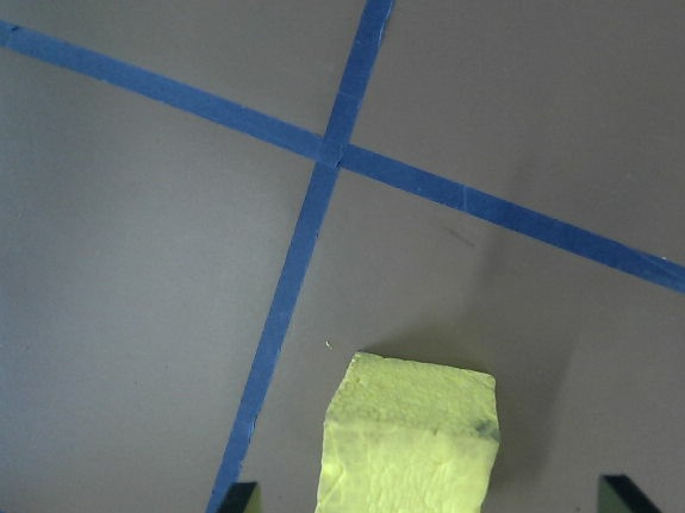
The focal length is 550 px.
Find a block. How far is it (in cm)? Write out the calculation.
Position in the image: (406, 475)
Opposite edges: (322, 457), (487, 483)
Span in the image = sqrt((487 - 322)**2 + (483 - 457)**2) = 167 px
Actual span ~ 5.5 cm
Depth = focal length * actual span / span in the image = 550 * 5.5 / 167 = 18.1 cm
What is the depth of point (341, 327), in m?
0.235
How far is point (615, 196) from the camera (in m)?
0.207
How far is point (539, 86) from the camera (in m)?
0.201
